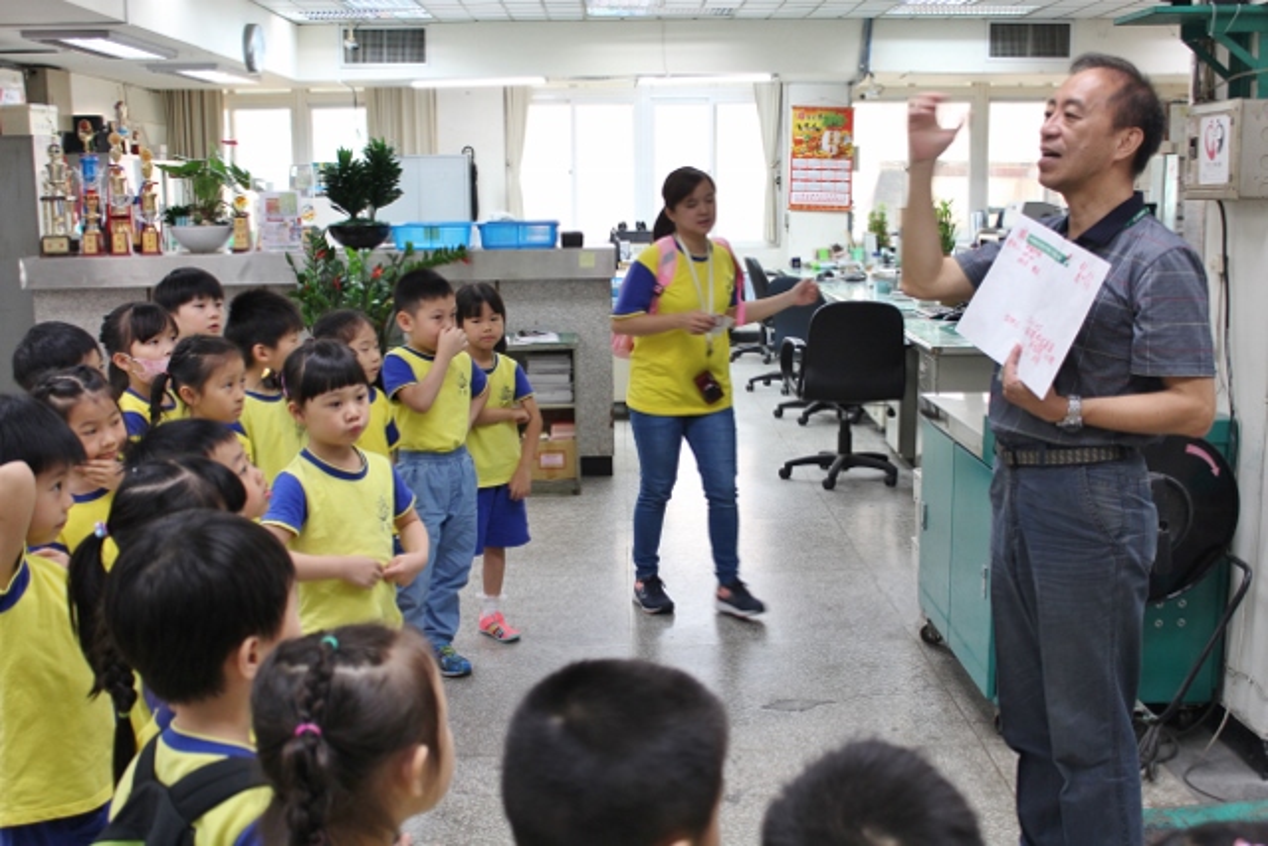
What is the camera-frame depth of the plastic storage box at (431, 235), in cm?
615.2
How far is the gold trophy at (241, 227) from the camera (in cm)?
595.3
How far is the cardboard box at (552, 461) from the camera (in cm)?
610.2
